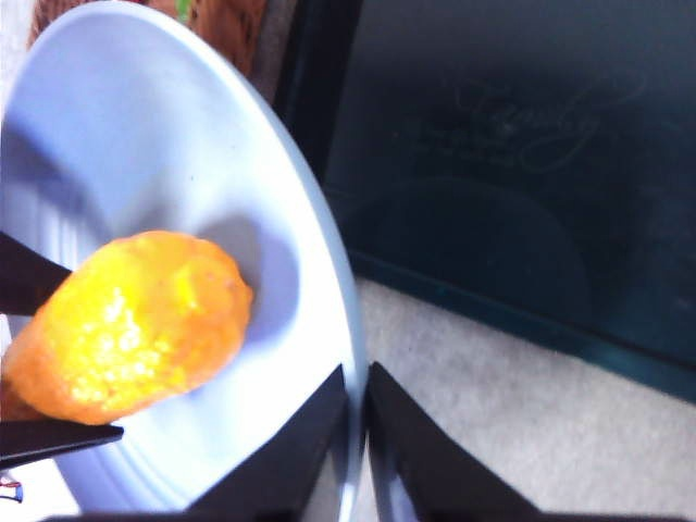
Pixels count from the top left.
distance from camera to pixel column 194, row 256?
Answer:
Roughly 13.3 centimeters
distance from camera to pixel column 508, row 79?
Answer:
Roughly 20.4 centimeters
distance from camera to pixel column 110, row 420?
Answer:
Roughly 13.8 centimeters
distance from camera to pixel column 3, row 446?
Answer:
Roughly 13.2 centimeters
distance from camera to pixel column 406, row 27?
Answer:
Roughly 23.5 centimeters
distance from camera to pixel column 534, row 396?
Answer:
Roughly 19.4 centimeters
